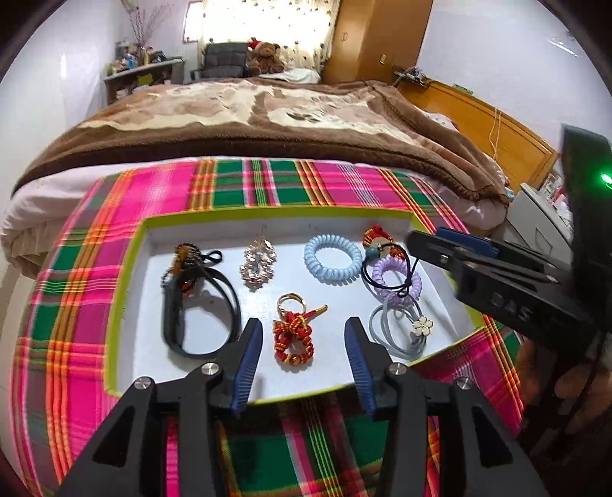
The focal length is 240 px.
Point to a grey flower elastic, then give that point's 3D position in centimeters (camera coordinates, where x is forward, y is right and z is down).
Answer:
(402, 329), at (17.7, 8.2, 5.4)

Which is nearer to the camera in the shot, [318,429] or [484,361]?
[318,429]

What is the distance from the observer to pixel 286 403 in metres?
0.130

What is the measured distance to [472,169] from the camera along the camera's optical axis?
605mm

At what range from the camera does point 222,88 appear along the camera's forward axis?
975 millimetres

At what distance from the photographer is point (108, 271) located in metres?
0.161

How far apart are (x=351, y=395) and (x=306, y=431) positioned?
0.128 feet

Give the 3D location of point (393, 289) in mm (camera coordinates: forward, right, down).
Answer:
(194, 79, 23)

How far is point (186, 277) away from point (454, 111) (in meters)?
1.736

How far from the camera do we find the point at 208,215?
0.187 m

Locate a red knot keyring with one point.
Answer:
(295,333)

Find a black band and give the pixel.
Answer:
(199, 306)

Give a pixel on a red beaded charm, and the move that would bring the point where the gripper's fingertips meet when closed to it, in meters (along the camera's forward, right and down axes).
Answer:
(377, 238), offset (0.098, 0.076, -0.060)

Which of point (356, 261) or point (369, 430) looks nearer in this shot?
point (369, 430)

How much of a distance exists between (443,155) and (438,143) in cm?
16.9

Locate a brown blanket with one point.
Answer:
(268, 115)

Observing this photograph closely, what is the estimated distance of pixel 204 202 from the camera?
240mm

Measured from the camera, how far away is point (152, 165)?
1.166ft

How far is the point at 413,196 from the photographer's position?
1.070 ft

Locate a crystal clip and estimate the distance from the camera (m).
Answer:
[257,265], 0.191 m

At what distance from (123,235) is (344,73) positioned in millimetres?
2148

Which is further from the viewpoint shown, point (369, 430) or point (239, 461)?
point (369, 430)

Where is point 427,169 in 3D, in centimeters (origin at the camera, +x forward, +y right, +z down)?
(50.7, 31.9, -23.9)
